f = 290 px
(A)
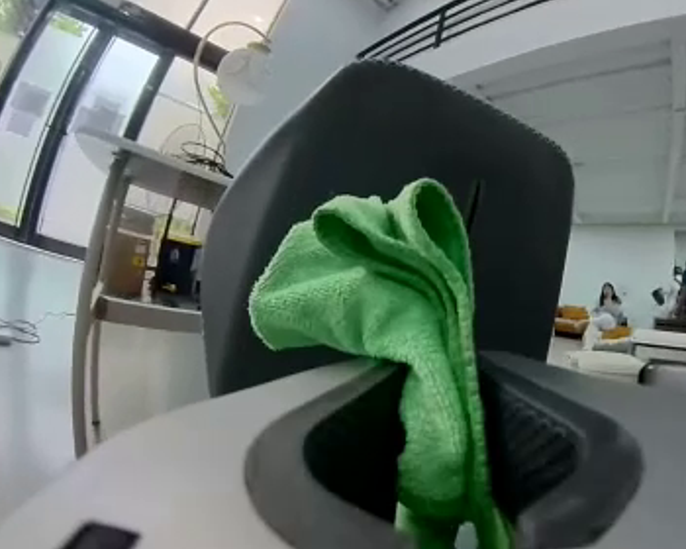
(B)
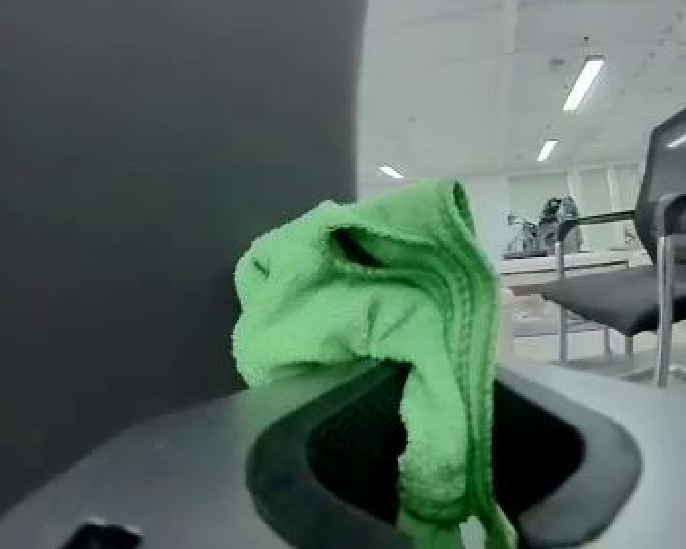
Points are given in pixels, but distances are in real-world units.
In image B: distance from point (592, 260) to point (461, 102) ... 3.26 m.
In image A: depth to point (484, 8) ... 1.98 m.
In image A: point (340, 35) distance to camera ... 3.44 m.
